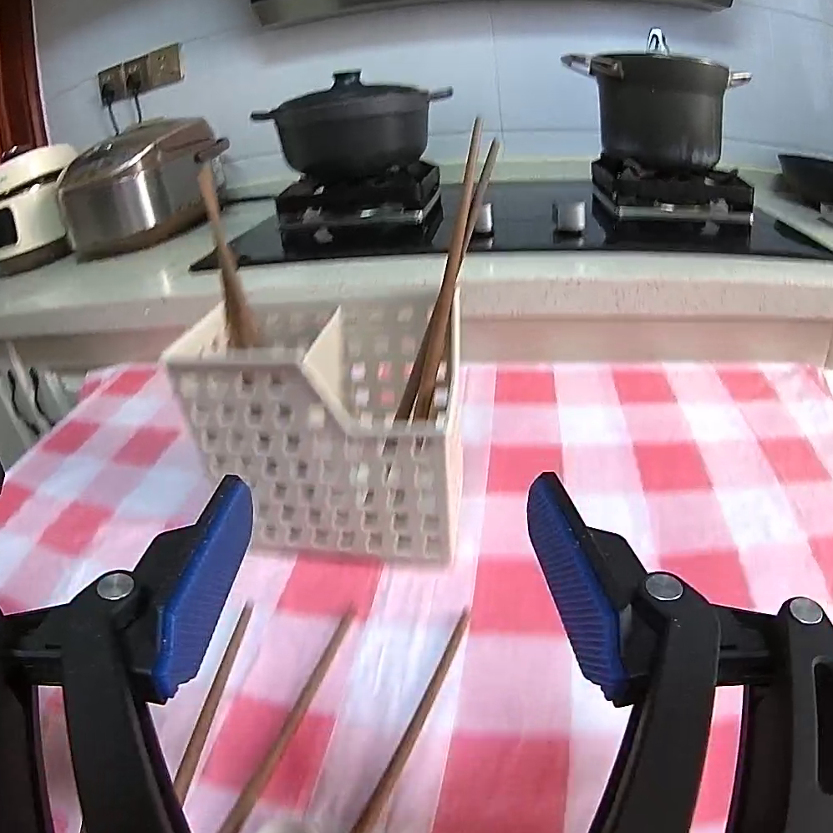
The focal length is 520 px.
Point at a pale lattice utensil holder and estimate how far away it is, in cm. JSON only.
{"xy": [296, 413], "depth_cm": 25.1}
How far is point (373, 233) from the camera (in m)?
0.637
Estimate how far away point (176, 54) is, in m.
0.953
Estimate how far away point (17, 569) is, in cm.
30.2
